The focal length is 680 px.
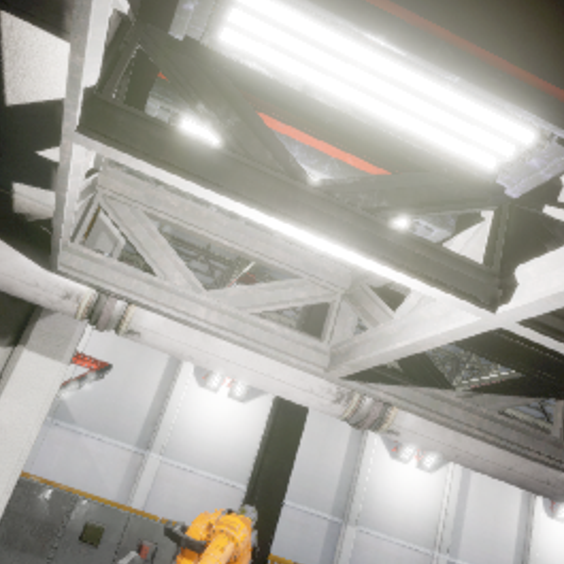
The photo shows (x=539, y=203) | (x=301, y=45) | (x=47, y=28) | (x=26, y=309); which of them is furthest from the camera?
(x=26, y=309)

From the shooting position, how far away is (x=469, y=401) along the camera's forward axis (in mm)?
5184

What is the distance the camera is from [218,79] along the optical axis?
9.34 feet

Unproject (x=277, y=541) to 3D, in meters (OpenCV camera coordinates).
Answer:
(-0.11, 9.17, 26.17)

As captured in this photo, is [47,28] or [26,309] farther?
[26,309]

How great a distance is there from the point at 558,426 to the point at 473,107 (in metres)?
3.66

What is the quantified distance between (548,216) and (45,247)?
3.15m

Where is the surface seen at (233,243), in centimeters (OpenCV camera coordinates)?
(-34, -30, 482)

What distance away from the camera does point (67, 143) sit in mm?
2676

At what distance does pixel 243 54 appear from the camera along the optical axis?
258 centimetres

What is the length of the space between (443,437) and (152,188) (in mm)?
2797

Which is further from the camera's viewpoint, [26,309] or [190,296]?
[26,309]

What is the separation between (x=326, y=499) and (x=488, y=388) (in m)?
23.1

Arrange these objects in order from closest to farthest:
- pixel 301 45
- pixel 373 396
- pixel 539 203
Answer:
pixel 301 45, pixel 539 203, pixel 373 396

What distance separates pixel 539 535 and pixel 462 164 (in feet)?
99.7

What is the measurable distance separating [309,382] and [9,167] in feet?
8.08

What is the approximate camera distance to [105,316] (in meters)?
4.63

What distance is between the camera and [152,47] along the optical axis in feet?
9.10

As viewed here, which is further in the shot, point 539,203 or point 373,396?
point 373,396

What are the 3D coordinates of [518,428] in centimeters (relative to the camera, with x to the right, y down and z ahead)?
(177, 106, 523)

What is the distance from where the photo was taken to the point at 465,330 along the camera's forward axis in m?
3.27

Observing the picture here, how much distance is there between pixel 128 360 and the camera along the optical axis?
25915 millimetres

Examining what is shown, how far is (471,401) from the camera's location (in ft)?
17.0
